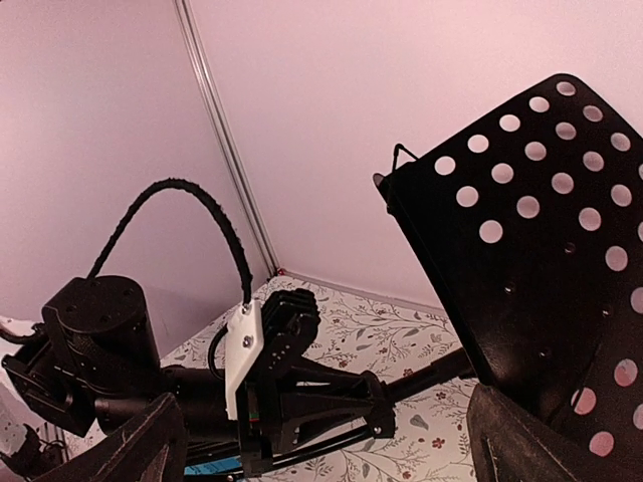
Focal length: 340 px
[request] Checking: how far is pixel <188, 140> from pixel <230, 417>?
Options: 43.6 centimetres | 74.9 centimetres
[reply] 74.9 centimetres
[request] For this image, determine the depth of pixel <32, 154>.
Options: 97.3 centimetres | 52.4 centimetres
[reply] 52.4 centimetres
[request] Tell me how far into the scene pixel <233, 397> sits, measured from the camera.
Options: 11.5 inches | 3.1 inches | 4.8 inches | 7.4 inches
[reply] 7.4 inches
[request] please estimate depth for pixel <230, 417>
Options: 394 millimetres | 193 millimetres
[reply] 193 millimetres
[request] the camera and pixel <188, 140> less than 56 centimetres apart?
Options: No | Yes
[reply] No
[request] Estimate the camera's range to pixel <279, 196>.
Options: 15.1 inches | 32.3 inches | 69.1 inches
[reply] 32.3 inches
